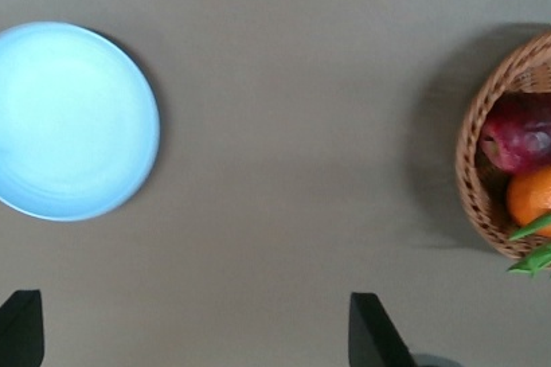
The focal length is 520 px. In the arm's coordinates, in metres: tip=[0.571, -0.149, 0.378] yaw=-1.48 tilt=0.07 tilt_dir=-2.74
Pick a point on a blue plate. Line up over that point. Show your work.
Blue plate: pixel (55, 113)
Going straight down, the gripper lands at: (210, 128)
Offset right in the image ≈ -0.158 m
Offset up in the image ≈ 0.020 m
Image right, in the arm's axes = (cos(yaw), sin(yaw)) = (cos(-1.48), sin(-1.48)) = (0.091, -0.996)
Image up, in the arm's axes = (-sin(yaw), cos(yaw)) = (0.996, 0.091)
Move = offset right * image right + offset up * image up = -0.158 * (0.091, -0.996) + 0.020 * (0.996, 0.091) = (0.006, 0.159) m
New position = tip + move = (0.571, -0.149) + (0.006, 0.159) = (0.577, 0.010) m
Length of the move = sqrt(0.006^2 + 0.159^2) = 0.159 m
Lined up already (within 0.02 m)? 0.159 >= 0.02, so no
